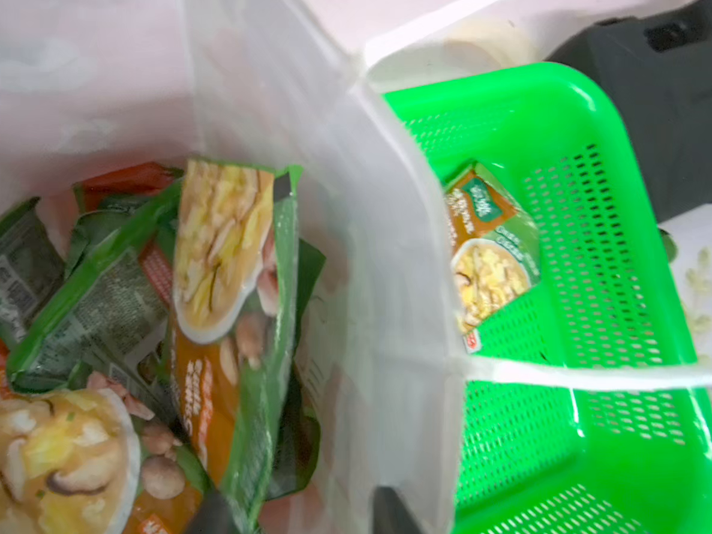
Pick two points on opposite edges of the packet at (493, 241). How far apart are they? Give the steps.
Actual size ≈ 12.9 cm
Opposite edges: (487, 166), (500, 307)
Size in pixels = √((500 − 487)² + (307 − 166)²) = 142 px
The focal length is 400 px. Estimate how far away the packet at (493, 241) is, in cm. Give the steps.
Depth = focal length × actual size ÷ size in pixels = 400 × 12.9 ÷ 142 = 36.3 cm
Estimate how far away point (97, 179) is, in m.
0.261
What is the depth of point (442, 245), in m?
0.106
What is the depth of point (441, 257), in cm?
10.6
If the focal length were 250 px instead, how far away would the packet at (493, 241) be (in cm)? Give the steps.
Depth = focal length × actual size ÷ size in pixels = 250 × 12.9 ÷ 142 = 22.7 cm
